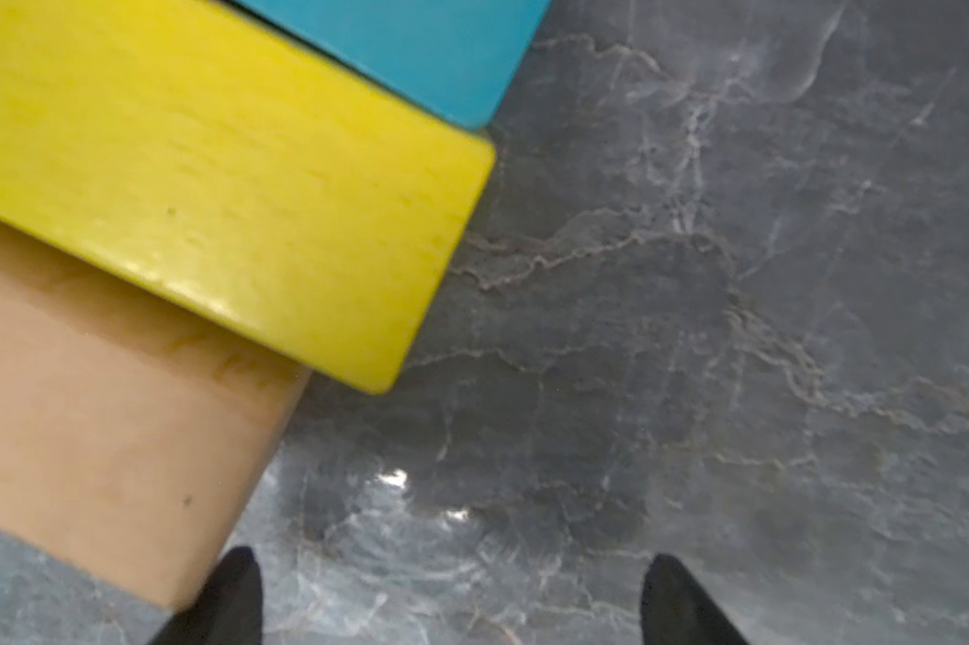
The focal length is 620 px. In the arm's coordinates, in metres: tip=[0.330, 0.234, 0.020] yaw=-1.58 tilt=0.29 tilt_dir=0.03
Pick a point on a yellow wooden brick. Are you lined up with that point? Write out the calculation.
Yellow wooden brick: at (110, 110)
Spot straight below the gripper: (445, 544)
Offset right in the image ≈ -0.035 m
Offset up in the image ≈ 0.067 m
Image right, in the arm's axes = (cos(yaw), sin(yaw)) = (cos(-1.58), sin(-1.58)) = (-0.009, -1.000)
Image up, in the arm's axes = (-sin(yaw), cos(yaw)) = (1.000, -0.009)
Move = offset right × image right + offset up × image up = -0.035 × (-0.009, -1.000) + 0.067 × (1.000, -0.009) = (0.067, 0.034) m
Goal = tip + move = (0.330, 0.234) + (0.067, 0.034) = (0.397, 0.268) m
Distance to move = √(0.067² + 0.034²) = 0.075 m
Lined up (within 0.02 m)? 0.075 ≥ 0.02, so no
